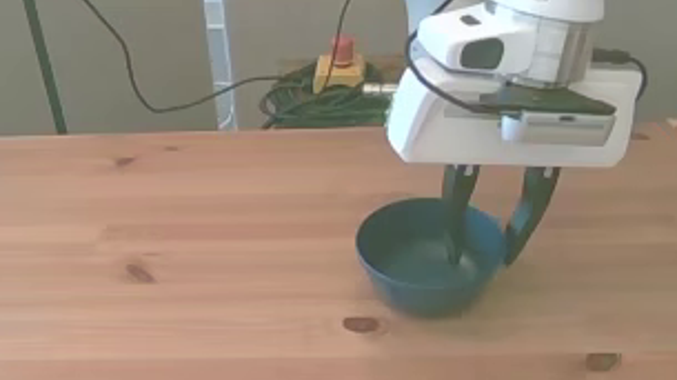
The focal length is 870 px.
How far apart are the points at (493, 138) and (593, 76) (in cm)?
9.1
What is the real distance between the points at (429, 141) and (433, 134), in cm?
0.6
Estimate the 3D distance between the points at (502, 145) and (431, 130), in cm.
6.2
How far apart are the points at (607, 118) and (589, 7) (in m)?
0.111
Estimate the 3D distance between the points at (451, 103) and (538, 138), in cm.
8.1
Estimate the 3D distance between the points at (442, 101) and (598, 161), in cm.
15.2
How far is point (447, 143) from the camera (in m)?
0.658
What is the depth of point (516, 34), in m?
0.613
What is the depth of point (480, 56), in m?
0.615
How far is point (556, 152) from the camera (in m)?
0.685
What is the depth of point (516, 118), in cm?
66.3
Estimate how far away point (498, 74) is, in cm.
62.3
